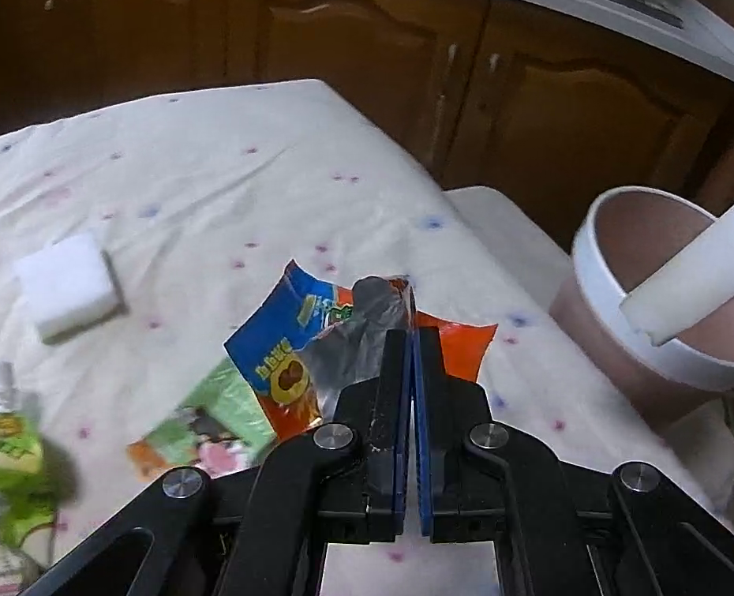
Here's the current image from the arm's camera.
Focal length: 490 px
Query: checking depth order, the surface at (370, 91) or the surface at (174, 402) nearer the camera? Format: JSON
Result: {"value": "surface at (174, 402)"}
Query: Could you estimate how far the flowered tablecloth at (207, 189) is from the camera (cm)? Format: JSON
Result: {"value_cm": 34.4}
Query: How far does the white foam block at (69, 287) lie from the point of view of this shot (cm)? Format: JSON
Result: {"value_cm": 24.8}
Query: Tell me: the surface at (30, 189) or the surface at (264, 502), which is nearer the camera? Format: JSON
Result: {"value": "surface at (264, 502)"}
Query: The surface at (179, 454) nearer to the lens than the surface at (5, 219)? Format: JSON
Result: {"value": true}
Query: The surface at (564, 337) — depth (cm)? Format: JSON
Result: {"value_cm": 29.7}
